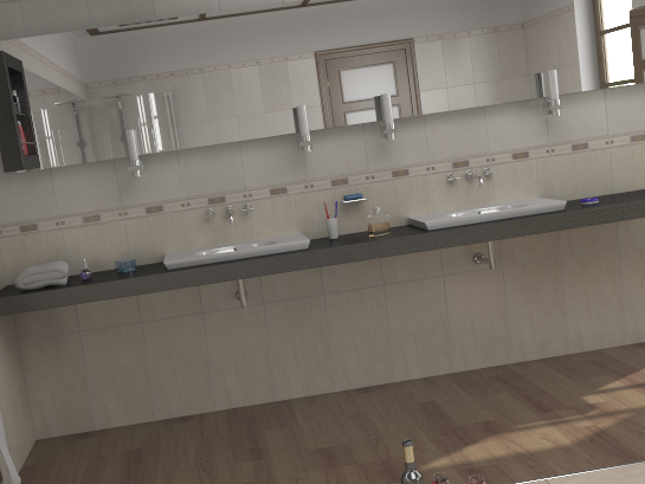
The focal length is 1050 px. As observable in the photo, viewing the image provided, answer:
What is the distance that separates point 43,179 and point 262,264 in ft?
3.88

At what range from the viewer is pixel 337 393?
17.1 feet

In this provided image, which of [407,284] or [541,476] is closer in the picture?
[541,476]

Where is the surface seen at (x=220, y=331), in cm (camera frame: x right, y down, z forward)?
(-50, 44, 515)

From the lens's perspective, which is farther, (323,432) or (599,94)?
(599,94)

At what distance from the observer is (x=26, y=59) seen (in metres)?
4.85

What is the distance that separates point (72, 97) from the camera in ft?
16.0

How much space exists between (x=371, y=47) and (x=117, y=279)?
5.33 ft

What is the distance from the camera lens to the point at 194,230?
16.7ft

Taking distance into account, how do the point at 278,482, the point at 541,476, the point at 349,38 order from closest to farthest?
the point at 541,476
the point at 278,482
the point at 349,38

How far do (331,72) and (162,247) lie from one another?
1163mm

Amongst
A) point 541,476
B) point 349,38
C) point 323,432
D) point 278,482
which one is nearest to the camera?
point 541,476

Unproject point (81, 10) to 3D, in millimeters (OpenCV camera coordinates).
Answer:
(-1126, -1077, 4944)

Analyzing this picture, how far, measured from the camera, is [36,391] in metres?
5.06

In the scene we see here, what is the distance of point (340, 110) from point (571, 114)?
116 cm

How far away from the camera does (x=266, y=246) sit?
15.6 feet

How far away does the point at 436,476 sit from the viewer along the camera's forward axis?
11.0 ft

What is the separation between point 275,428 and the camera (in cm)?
472

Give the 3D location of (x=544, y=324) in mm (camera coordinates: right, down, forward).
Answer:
(1129, 423, 5354)

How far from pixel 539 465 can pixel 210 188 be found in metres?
2.15

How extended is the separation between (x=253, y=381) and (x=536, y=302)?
148cm

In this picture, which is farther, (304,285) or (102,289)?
(304,285)

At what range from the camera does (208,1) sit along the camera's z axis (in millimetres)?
5015
